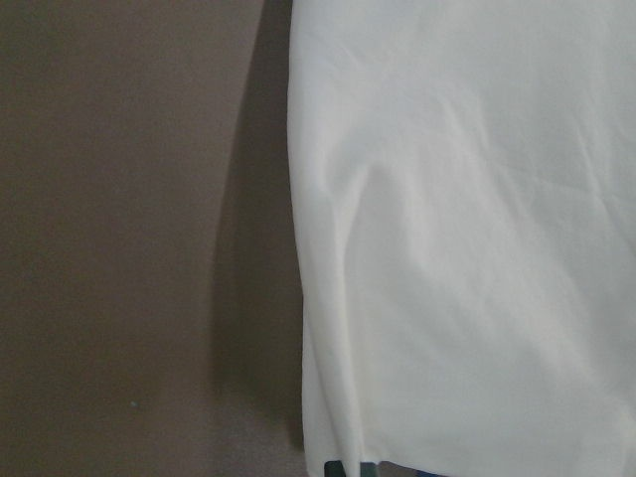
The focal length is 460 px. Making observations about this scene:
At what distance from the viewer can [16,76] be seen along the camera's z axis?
6.22 inches

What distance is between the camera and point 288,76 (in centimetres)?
19.4

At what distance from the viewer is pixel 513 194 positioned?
22.8 cm

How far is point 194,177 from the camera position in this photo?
176 mm

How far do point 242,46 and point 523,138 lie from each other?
0.14 metres

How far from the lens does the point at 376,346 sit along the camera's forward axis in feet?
0.62

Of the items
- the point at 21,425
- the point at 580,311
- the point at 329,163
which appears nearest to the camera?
the point at 21,425

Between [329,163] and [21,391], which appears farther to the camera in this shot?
[329,163]

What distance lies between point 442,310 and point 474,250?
0.04 m

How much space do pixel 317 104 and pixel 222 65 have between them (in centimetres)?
4.1

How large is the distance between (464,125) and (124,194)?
0.506 ft

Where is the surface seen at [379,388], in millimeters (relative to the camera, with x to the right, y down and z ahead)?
(24, 59, 186)

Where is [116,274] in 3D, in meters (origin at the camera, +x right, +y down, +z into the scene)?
(-0.071, 0.012, 0.164)

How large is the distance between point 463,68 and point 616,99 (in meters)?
0.11

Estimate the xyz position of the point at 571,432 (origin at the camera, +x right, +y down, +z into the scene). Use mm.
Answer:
(124, 94, 226)

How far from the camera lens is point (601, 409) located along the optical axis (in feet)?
0.77

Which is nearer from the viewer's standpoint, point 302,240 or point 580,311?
point 302,240

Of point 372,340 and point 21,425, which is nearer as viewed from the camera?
point 21,425

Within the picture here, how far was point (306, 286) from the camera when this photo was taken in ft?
0.56

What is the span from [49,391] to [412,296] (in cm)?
13.8

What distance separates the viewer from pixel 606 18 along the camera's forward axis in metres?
0.27

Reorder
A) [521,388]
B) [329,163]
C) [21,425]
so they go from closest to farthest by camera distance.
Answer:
[21,425], [329,163], [521,388]

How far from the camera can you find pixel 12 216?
0.15 m
